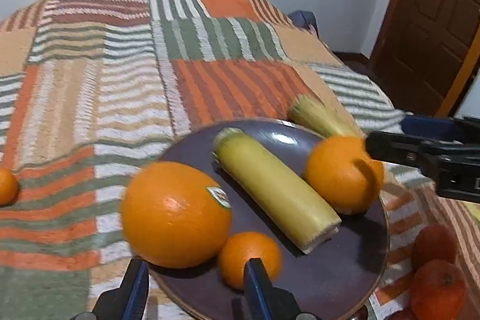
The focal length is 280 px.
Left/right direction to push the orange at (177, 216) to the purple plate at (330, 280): right.
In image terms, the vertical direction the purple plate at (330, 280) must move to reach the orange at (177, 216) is up.
